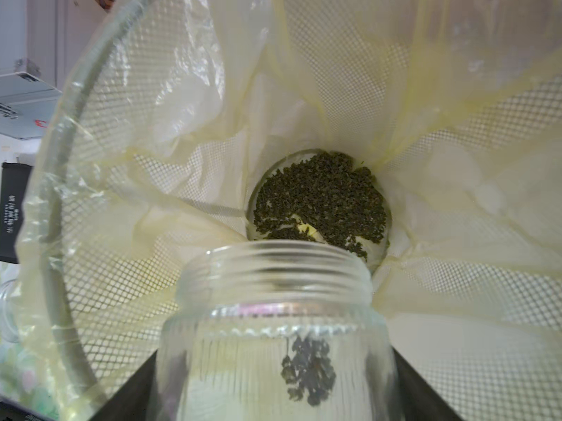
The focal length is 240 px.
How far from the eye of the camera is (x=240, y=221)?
1.143 feet

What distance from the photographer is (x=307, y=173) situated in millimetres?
369

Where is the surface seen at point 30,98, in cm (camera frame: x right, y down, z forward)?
(-35.7, -14.9, 33.4)

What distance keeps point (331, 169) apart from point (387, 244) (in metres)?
0.130

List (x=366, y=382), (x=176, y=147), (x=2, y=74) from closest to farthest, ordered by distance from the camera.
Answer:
1. (x=366, y=382)
2. (x=176, y=147)
3. (x=2, y=74)

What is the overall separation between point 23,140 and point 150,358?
2.090 ft

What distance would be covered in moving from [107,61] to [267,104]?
0.135m

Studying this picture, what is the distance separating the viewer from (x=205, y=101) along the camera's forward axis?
182 millimetres

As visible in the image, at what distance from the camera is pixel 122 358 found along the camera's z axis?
0.131m

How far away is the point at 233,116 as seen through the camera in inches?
8.67

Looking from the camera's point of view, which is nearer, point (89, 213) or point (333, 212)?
point (89, 213)

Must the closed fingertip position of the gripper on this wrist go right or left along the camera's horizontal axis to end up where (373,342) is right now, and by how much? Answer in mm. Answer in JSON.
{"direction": "right", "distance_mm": 31}

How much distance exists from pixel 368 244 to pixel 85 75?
13.71 inches

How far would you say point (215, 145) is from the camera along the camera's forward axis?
22.6cm

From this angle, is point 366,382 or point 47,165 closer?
point 366,382

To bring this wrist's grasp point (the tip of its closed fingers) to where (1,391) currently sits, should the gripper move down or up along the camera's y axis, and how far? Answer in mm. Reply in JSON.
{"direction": "down", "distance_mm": 280}

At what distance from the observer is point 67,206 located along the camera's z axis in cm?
13.4

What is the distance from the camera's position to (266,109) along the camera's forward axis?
0.806 feet

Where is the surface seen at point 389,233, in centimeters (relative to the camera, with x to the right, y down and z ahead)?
(15.4, 3.2, 33.9)

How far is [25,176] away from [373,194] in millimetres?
620

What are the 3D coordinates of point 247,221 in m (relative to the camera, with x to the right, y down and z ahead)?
(-0.053, 0.018, 0.372)

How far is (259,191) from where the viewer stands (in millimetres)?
383

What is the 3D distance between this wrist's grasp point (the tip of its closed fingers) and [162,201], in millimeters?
146

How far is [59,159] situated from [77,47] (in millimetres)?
332

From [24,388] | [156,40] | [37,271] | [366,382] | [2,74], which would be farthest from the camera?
[24,388]

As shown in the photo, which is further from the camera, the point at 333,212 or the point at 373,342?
the point at 333,212

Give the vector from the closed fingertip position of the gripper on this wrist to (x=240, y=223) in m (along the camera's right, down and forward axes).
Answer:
(-0.059, -0.036, 0.255)
